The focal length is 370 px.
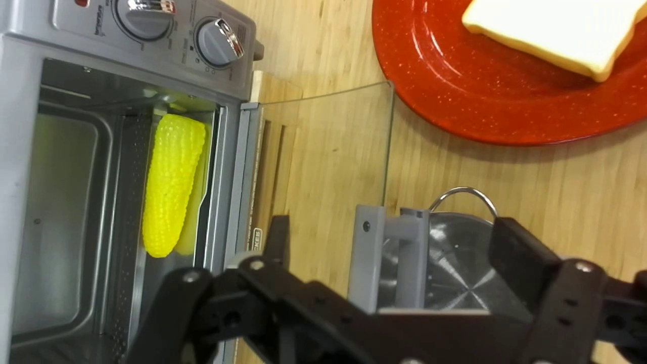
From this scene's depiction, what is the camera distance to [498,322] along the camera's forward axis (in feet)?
0.306

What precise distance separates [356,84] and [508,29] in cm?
14.2

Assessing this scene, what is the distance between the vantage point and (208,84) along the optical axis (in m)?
0.334

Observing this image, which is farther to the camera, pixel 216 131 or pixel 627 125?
pixel 216 131

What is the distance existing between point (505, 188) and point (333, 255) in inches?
6.54

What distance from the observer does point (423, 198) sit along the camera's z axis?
0.315 metres

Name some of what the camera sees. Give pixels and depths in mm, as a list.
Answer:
- corn toy [172, 184]: 386 mm

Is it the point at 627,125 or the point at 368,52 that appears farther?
the point at 368,52

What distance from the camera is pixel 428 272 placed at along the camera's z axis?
0.817ft

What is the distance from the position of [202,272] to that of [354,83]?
292mm

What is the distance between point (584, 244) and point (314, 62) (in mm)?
290

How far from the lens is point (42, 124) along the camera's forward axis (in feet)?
1.455

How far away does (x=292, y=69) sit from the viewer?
0.412 m

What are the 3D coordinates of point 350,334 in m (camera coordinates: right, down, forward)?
(0.006, 0.032, 0.079)

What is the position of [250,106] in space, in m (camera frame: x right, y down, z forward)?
(-0.072, -0.076, 0.366)

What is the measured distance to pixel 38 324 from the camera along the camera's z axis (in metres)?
0.445

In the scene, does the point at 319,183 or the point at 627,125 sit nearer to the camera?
the point at 627,125

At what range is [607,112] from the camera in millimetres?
232
